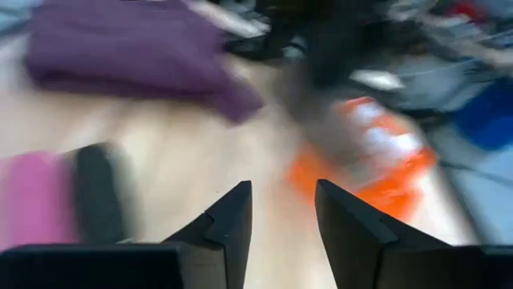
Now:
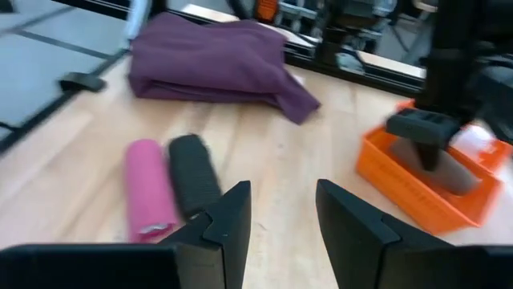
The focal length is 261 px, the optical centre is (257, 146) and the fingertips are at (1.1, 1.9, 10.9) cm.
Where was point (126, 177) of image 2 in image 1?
[8, 203]
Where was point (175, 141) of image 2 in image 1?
[81, 152]
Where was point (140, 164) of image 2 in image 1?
[28, 187]
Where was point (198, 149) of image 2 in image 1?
[109, 164]
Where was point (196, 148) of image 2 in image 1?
[107, 162]
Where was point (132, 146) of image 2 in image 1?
[17, 162]
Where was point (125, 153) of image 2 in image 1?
[9, 168]
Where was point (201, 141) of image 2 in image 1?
[115, 151]
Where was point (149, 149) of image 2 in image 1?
[41, 165]
